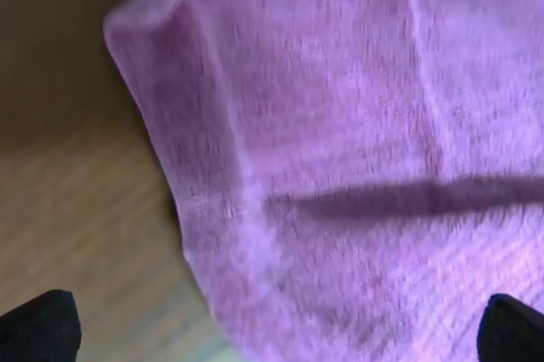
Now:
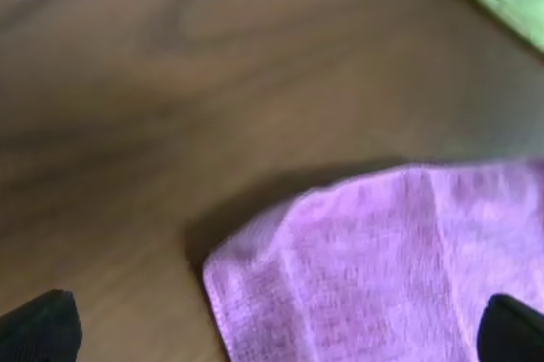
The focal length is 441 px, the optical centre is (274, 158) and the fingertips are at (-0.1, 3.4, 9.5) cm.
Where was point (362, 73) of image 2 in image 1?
out of view
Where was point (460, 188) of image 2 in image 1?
out of view
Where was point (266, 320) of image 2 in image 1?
[180, 87]
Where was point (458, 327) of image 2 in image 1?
[425, 104]
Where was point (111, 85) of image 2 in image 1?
out of view
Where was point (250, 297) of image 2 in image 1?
[160, 62]
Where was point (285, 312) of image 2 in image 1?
[198, 77]
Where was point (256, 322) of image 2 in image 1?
[170, 89]
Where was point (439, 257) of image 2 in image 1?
[406, 27]
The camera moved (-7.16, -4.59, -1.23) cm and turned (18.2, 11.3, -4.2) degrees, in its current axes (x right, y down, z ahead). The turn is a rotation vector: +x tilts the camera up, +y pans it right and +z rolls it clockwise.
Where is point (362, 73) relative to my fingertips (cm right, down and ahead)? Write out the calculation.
Match in image 1: out of view, so can't triangulate
Estimated depth ≈ 28.6 cm
Right of the camera = (x − centre x) × depth ÷ focal length = (362 − 274) × 28.6 ÷ 441 = 5.7 cm
Down from the camera = (y − centre y) × depth ÷ focal length = (73 − 158) × 28.6 ÷ 441 = -5.5 cm
Offset = (right, down, depth) − fingertips = (5.7, -5.5, 28.6) − (-0.1, 3.4, 9.5) = (5.8, -8.9, 19.1) cm
Between the fingers? no
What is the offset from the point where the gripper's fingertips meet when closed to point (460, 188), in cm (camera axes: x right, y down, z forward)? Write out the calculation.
Match in image 1: out of view, so can't triangulate
Estimated depth ≈ 28.1 cm
Right of the camera = (x − centre x) × depth ÷ focal length = (460 − 274) × 28.1 ÷ 441 = 11.9 cm
Down from the camera = (y − centre y) × depth ÷ focal length = (188 − 158) × 28.1 ÷ 441 = 1.9 cm
Offset = (right, down, depth) − fingertips = (11.9, 1.9, 28.1) − (-0.1, 3.4, 9.5) = (12.0, -1.5, 18.6) cm
Between the fingers? no
